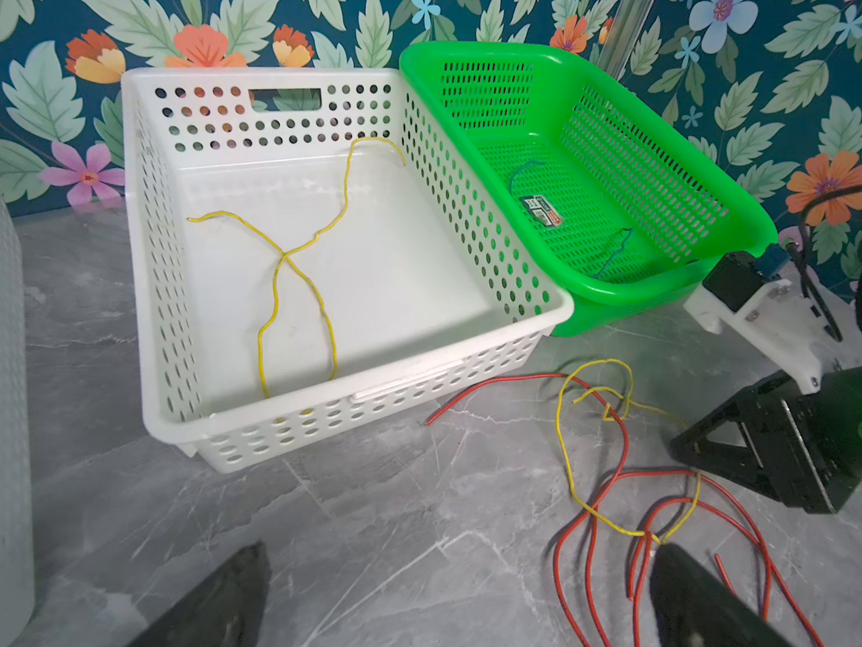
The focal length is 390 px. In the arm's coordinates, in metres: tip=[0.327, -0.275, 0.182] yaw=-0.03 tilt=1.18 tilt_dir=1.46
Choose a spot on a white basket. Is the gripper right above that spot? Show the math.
White basket: pixel (424, 273)
Going straight down, the gripper lands at: (412, 641)
Gap right in the image ≈ -0.012 m, after correcting for the viewing angle (in raw pixels, the point is right of the landing spot)
Gap up in the image ≈ 0.268 m
Image right, in the arm's axes = (cos(yaw), sin(yaw)) = (cos(-0.03), sin(-0.03)) = (1.000, -0.030)
Image up, in the arm's axes = (-sin(yaw), cos(yaw)) = (0.030, 1.000)
Move = gap right · image right + gap up · image up = -0.012 · (1.000, -0.030) + 0.268 · (0.030, 1.000) = (-0.004, 0.268) m
Target = tip + move = (0.327, -0.275) + (-0.004, 0.268) = (0.323, -0.007) m
Length of the move = √((-0.004)² + 0.268²) = 0.268 m
Lined up (within 0.02 m)? 0.268 ≥ 0.02, so no
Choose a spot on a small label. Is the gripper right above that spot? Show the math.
Small label: pixel (542, 210)
Going straight down, the gripper lands at: (412, 641)
Gap right in the image ≈ 0.121 m
Gap up in the image ≈ 0.396 m
Image right, in the arm's axes = (cos(yaw), sin(yaw)) = (cos(-0.03), sin(-0.03)) = (1.000, -0.030)
Image up, in the arm's axes = (-sin(yaw), cos(yaw)) = (0.030, 1.000)
Move = gap right · image right + gap up · image up = 0.121 · (1.000, -0.030) + 0.396 · (0.030, 1.000) = (0.133, 0.392) m
Target = tip + move = (0.327, -0.275) + (0.133, 0.392) = (0.460, 0.117) m
Length of the move = √(0.133² + 0.392²) = 0.414 m
Lined up (within 0.02 m)? 0.414 ≥ 0.02, so no
